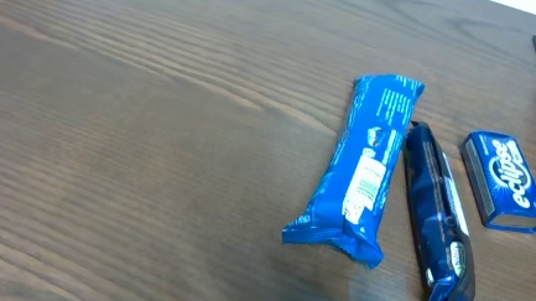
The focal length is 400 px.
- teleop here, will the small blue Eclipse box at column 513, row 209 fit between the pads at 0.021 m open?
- No
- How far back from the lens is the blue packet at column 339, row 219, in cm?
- 21.7 cm
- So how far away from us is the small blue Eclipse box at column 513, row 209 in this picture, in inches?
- 10.4 in
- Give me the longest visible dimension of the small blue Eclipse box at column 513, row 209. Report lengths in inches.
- 3.2 in
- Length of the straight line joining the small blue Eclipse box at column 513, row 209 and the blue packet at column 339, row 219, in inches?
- 5.2 in
